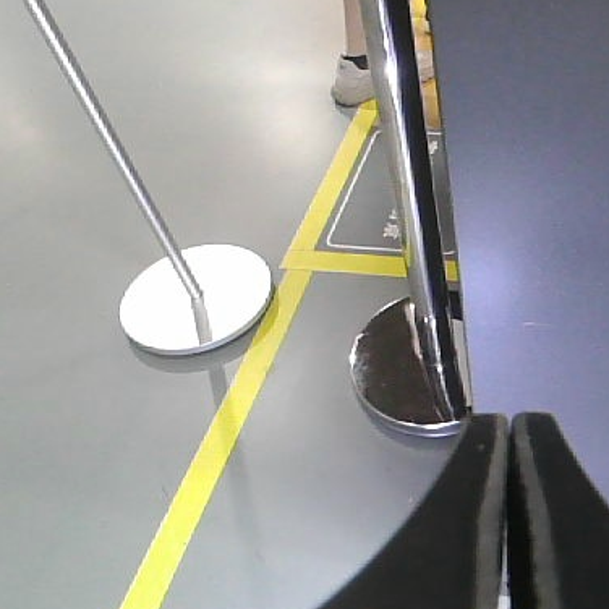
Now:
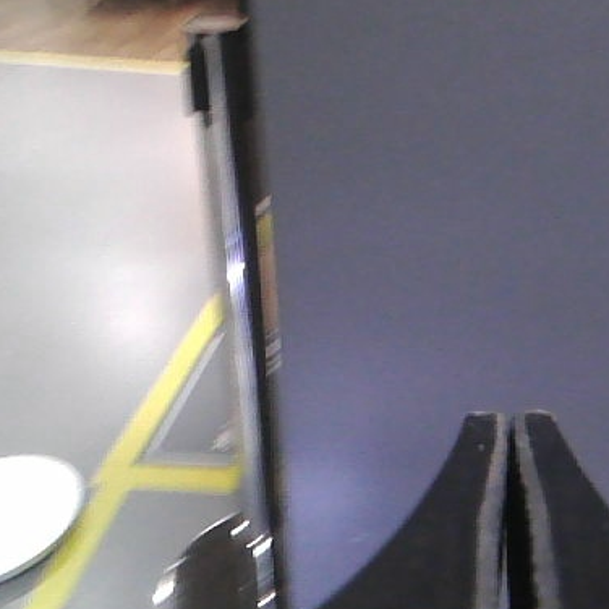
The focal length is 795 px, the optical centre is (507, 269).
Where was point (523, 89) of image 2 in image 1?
out of view
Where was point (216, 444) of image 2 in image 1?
[385, 232]
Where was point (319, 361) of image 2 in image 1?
[486, 165]
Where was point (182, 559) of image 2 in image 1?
[366, 332]
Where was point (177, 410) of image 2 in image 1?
[346, 202]
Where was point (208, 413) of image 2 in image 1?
[373, 204]
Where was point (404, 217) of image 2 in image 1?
[565, 19]
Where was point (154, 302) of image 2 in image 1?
[313, 98]
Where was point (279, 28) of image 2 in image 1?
out of view
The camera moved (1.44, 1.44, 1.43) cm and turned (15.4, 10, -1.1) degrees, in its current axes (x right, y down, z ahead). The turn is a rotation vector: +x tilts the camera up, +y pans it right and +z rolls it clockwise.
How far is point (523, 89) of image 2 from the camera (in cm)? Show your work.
In image 1: out of view, so can't triangulate
Depth ≈ 47.6 cm
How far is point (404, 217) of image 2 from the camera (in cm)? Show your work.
In image 1: (565, 19)
Lens distortion: small
Corrected for the turn = (565, 19) rotated by (-15.4, -10, 1.1) degrees = (428, 240)
Parallax in x = 428 - 404 = 24 px
Pixels from centre = 428 - 507 = -79 px
Depth = (focal length * move right - pixels from centre * move ahead) / parallax = (795 * 1.44 - (-79) * 1.43) / 24 = (1144.8 - (-112.97)) / 24 = 1257.77 / 24 = 52.4 cm
